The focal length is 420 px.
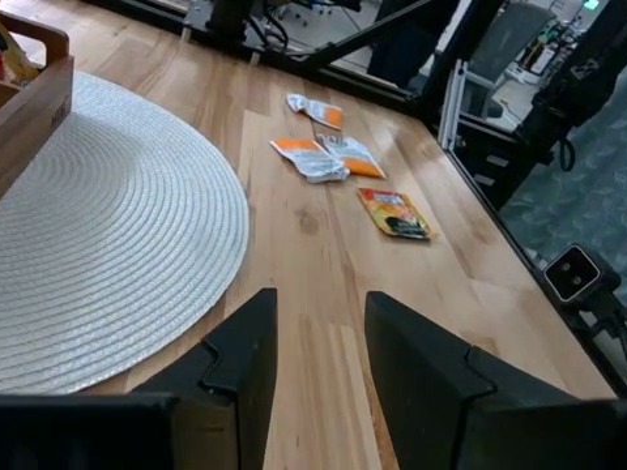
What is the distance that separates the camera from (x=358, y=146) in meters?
0.55

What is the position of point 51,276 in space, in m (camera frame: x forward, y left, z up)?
(0.226, 0.146, -0.023)

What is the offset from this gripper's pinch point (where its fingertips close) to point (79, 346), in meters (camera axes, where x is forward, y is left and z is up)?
(0.092, 0.120, -0.035)

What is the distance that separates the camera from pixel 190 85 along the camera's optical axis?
50.9cm

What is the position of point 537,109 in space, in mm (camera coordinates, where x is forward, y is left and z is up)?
(845, -436, 246)

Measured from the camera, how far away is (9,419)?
1.28 inches

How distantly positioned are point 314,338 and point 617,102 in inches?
114.51

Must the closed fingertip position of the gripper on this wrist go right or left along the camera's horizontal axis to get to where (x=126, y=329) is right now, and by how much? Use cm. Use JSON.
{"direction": "left", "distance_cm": 10.4}

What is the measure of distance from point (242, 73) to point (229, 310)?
45.4cm

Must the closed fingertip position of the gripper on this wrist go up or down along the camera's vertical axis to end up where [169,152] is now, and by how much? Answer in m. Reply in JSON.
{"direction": "up", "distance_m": 0.094}

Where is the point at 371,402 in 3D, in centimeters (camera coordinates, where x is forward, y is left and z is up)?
(24.6, -3.3, -9.7)

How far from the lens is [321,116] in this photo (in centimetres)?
58.1

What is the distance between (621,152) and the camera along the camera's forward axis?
242.2 centimetres

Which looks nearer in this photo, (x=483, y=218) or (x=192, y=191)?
(x=192, y=191)

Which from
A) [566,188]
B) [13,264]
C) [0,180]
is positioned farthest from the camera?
[566,188]

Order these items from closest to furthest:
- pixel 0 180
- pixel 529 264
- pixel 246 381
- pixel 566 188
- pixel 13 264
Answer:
pixel 246 381, pixel 13 264, pixel 0 180, pixel 529 264, pixel 566 188

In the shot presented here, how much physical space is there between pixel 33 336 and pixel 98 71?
35.4 centimetres

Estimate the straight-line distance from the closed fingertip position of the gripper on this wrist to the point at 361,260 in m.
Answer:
0.25

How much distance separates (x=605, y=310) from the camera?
39.1 cm

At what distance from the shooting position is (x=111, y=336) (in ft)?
0.70

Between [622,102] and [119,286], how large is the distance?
296.1cm

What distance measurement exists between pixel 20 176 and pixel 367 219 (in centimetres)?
28.7

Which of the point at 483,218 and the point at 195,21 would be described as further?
the point at 195,21

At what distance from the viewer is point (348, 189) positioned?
1.462 feet

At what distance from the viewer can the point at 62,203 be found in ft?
0.89

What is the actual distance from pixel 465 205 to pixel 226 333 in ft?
1.66

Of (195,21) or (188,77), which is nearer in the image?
(188,77)
